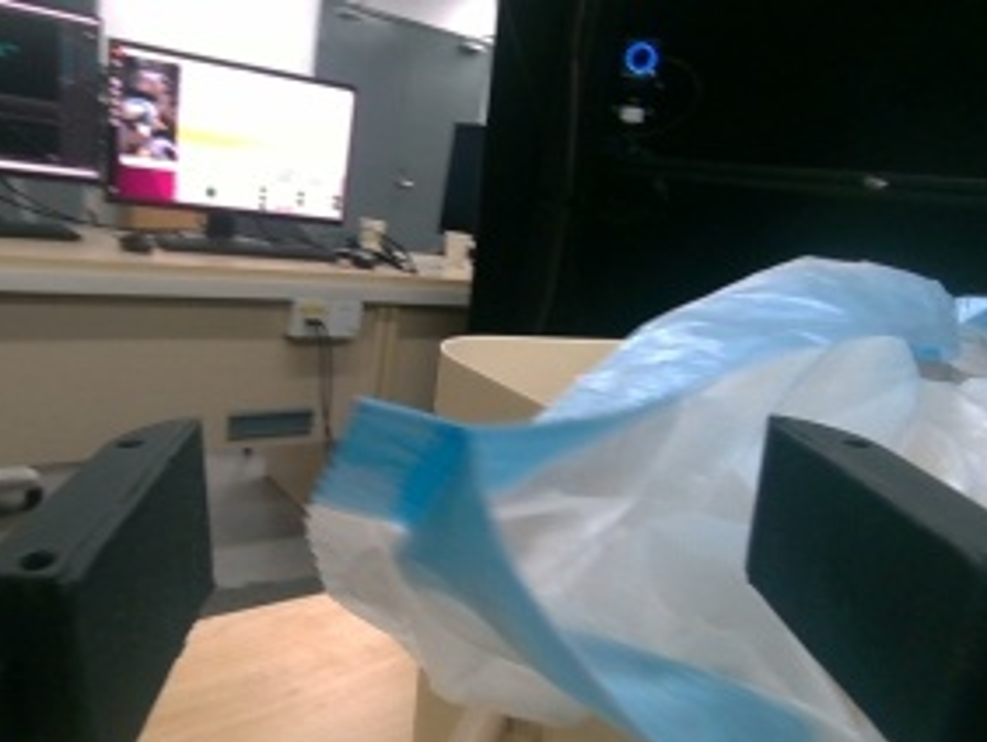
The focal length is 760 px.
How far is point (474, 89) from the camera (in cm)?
498.6
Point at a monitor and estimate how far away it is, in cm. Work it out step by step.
Location: (229, 131)
Endpoints: (109, 126), (346, 174)
Size in the image = √((346 − 109)² + (174 − 126)²) = 242 px
Actual size ≈ 57.1 cm
Depth = focal length × actual size / size in the image = 760 × 57.1 / 242 = 179.3 cm
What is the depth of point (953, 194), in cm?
107.9
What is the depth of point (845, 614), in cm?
7.8
